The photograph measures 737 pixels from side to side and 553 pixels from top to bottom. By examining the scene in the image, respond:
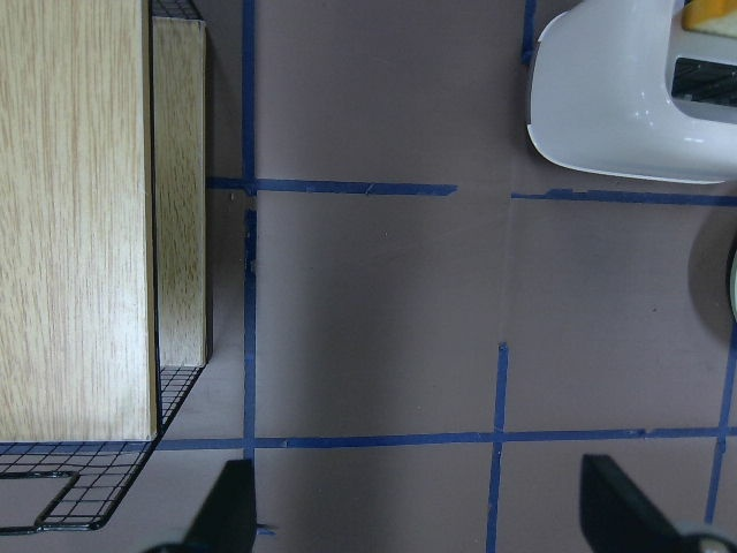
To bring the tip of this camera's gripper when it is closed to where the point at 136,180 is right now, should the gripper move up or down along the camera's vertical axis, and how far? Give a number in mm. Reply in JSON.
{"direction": "up", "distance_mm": 112}

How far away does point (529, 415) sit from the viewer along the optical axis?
1.736 ft

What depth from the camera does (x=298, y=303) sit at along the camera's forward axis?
0.48m

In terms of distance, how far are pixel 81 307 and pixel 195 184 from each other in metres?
0.17

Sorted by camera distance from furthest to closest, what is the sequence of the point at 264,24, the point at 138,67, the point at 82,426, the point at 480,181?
the point at 480,181 → the point at 264,24 → the point at 82,426 → the point at 138,67

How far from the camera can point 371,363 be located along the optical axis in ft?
1.65

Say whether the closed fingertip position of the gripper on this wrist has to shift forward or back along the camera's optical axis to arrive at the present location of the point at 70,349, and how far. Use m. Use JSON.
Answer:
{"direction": "forward", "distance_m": 0.149}

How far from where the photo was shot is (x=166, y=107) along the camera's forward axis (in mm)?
438

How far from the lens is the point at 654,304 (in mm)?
528

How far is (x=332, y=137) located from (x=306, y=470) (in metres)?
0.31

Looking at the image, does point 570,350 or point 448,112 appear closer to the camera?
point 448,112

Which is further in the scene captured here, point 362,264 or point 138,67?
point 362,264

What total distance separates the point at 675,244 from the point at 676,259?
15 millimetres

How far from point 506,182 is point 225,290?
10.79 inches

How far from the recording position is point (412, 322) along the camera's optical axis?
0.50 meters

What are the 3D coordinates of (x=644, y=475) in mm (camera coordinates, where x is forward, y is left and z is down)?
(555, -283, 209)

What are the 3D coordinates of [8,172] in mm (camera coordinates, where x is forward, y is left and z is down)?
(292, 201, -57)

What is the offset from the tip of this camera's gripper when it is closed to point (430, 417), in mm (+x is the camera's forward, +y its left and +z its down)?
(357, -43, 80)

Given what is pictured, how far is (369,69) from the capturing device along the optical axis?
46.3 centimetres

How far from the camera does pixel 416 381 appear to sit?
20.09 inches

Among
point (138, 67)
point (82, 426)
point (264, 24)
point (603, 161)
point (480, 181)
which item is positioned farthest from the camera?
point (480, 181)

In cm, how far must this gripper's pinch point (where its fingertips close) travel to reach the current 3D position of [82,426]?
24.5

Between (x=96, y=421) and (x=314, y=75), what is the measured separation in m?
0.32

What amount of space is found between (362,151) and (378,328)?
16.3cm

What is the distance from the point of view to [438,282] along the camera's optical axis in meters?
0.50

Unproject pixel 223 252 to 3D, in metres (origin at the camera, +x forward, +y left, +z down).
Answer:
(0.470, 0.132, -0.020)

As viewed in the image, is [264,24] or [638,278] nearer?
[264,24]
